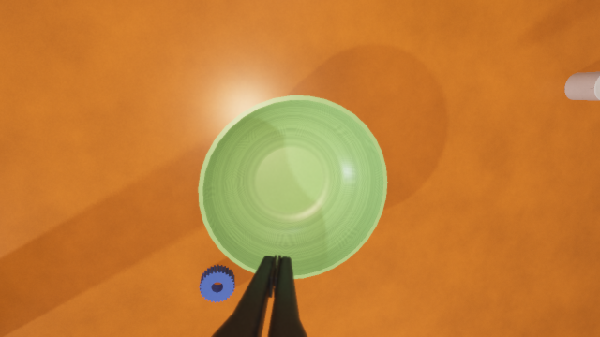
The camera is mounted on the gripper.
* **end effector to the cylinder at [583, 86] axial:** 16.8 cm
* **gripper lateral delta to the cylinder at [583, 86]:** right by 25.6 cm
* **Vertical direction from the gripper axis to the cylinder at [583, 86] in wrist view:** up
